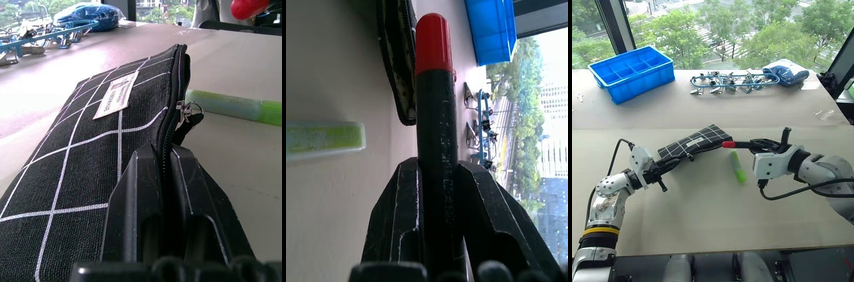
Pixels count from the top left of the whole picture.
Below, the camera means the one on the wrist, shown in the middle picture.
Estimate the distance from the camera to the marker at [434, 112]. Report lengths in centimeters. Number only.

9.1

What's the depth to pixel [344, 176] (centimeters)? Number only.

13.7

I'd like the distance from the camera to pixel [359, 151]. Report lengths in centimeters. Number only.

14.9

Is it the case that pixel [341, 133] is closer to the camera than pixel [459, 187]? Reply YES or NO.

NO

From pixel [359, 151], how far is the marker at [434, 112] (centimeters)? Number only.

7.7

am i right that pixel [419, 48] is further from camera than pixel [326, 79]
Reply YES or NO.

NO

